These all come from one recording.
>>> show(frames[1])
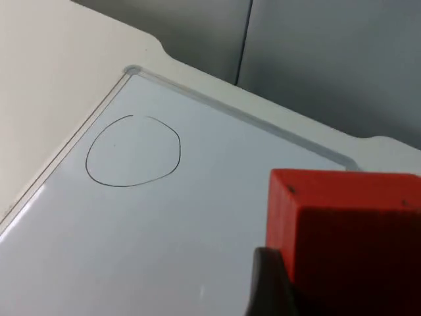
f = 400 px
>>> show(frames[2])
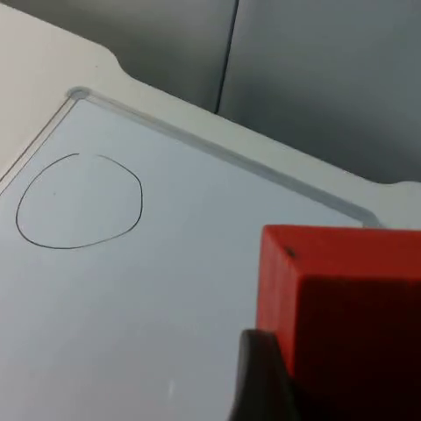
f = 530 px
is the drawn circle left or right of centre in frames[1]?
left
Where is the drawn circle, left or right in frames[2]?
left
